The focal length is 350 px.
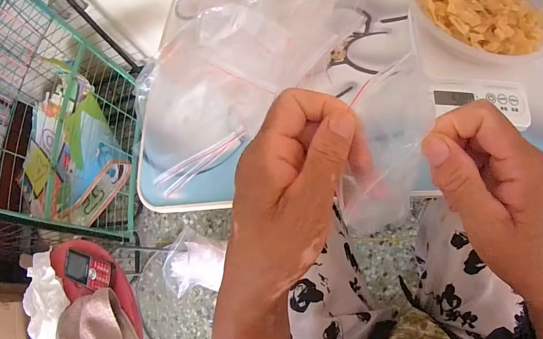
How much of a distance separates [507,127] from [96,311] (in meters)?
0.556

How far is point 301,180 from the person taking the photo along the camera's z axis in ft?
0.607

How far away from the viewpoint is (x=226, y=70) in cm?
40.0

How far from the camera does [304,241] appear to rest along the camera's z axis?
0.181 m

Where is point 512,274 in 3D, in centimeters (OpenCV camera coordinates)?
(14.0, 5.8, 15.8)

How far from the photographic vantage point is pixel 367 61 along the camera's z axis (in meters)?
0.485

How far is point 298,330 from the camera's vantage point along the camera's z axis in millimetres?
386

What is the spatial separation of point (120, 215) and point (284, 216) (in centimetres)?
99.5

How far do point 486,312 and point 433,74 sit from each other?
0.293 meters

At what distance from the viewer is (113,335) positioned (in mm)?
444

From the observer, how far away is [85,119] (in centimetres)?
106.0

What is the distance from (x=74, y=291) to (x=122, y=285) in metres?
0.121

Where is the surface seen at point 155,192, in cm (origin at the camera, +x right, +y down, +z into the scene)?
(-14.8, 2.4, 42.0)

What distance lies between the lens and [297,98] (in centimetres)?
20.4

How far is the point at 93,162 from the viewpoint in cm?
101.9

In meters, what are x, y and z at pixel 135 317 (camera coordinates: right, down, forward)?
(-0.229, 0.222, 0.488)
